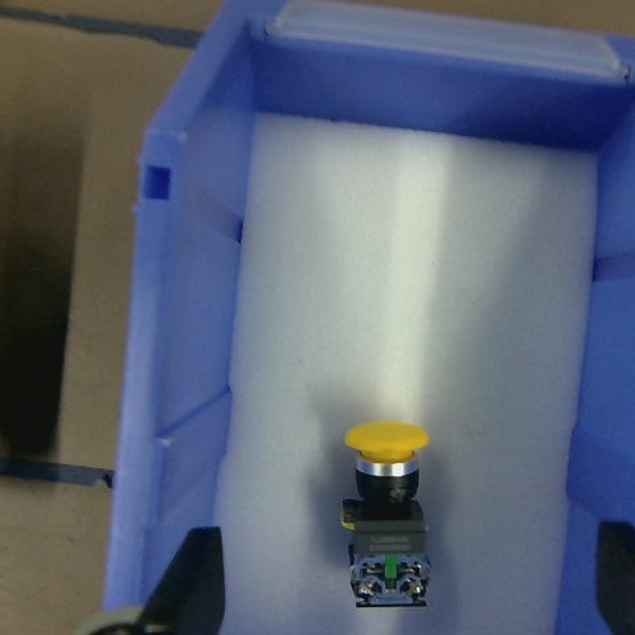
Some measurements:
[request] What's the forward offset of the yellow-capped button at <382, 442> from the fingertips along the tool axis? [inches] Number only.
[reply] 4.7
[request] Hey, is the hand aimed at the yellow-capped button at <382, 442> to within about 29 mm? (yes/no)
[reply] Yes.
